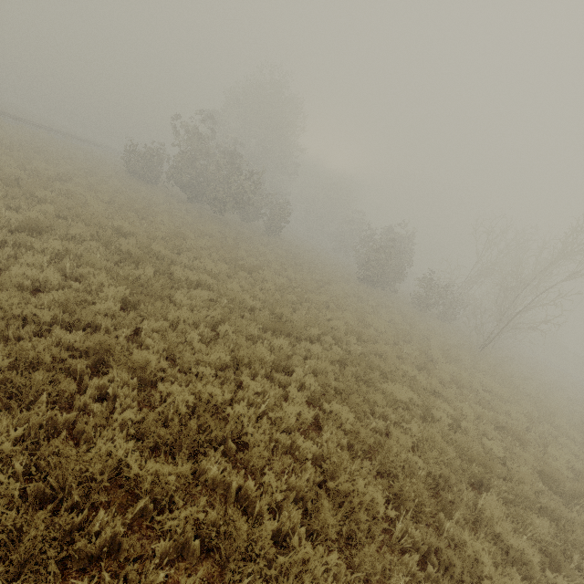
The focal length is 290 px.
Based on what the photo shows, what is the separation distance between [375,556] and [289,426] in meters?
2.34

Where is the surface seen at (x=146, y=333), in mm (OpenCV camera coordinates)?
(-3032, 865, 6082)

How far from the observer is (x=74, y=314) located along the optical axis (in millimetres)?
5598

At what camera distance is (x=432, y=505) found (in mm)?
4746

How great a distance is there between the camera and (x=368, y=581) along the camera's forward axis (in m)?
3.69

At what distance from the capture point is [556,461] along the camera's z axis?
28.2ft

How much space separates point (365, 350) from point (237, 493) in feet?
24.1

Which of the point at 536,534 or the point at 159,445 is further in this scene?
the point at 536,534

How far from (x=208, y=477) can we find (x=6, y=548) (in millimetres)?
2008

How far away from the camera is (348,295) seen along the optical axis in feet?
59.9

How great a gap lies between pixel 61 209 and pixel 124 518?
1169cm

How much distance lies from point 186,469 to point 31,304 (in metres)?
4.36

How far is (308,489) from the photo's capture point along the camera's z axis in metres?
4.38

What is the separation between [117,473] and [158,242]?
9.37 meters

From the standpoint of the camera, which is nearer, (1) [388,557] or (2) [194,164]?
(1) [388,557]

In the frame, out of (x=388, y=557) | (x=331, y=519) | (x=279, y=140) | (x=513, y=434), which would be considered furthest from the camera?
(x=279, y=140)

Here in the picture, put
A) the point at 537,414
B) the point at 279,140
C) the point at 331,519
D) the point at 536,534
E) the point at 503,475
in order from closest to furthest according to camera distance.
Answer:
1. the point at 331,519
2. the point at 536,534
3. the point at 503,475
4. the point at 537,414
5. the point at 279,140

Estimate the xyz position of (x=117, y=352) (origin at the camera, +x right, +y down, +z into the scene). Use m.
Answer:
(-2.84, 0.99, 4.75)

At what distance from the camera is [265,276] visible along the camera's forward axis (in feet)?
45.3

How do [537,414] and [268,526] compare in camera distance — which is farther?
[537,414]

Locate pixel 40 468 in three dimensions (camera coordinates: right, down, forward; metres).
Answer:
(-2.71, 1.90, 3.14)
